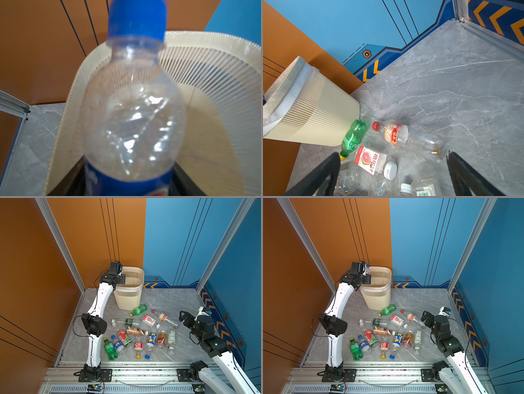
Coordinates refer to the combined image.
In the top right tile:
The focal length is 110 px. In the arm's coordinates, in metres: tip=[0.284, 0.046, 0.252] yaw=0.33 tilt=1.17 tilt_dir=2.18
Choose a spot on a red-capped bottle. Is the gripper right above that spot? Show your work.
Red-capped bottle: at (403, 135)
Going straight down, the gripper lands at: (448, 170)
Offset right in the image ~ -0.082 m
Offset up in the image ~ 0.075 m
Image right, in the arm's axes = (cos(yaw), sin(yaw)) = (cos(0.33), sin(0.33)) = (0.946, 0.324)
Image up, in the arm's axes = (-sin(yaw), cos(yaw)) = (-0.324, 0.946)
Move = offset right * image right + offset up * image up = -0.082 * (0.946, 0.324) + 0.075 * (-0.324, 0.946) = (-0.102, 0.044) m
Goal = tip + move = (0.284, 0.046) + (-0.102, 0.044) = (0.182, 0.090) m
Length of the move = sqrt((-0.102)**2 + 0.044**2) = 0.111 m
Lined up (within 0.02 m)? 0.111 >= 0.02, so no
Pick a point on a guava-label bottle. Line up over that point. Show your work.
Guava-label bottle: at (371, 160)
Going straight down, the gripper lands at: (448, 170)
Offset right in the image ~ -0.202 m
Offset up in the image ~ 0.030 m
Image right, in the arm's axes = (cos(yaw), sin(yaw)) = (cos(0.33), sin(0.33)) = (0.946, 0.324)
Image up, in the arm's axes = (-sin(yaw), cos(yaw)) = (-0.324, 0.946)
Move = offset right * image right + offset up * image up = -0.202 * (0.946, 0.324) + 0.030 * (-0.324, 0.946) = (-0.201, -0.037) m
Goal = tip + move = (0.284, 0.046) + (-0.201, -0.037) = (0.083, 0.009) m
Length of the move = sqrt((-0.201)**2 + (-0.037)**2) = 0.204 m
Lined up before moving (within 0.02 m)? 0.204 >= 0.02, so no
